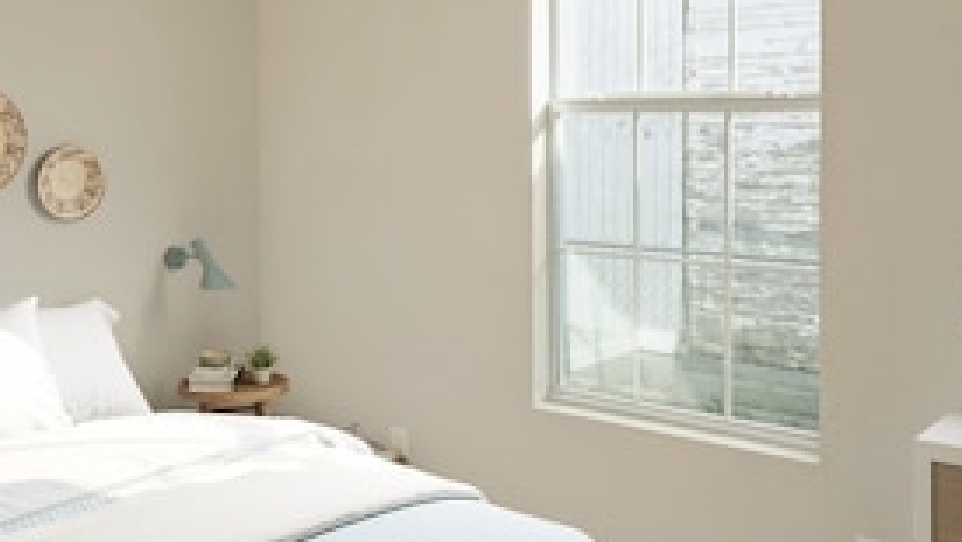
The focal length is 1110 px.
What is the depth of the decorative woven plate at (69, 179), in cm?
368.4
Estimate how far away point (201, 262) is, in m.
3.89
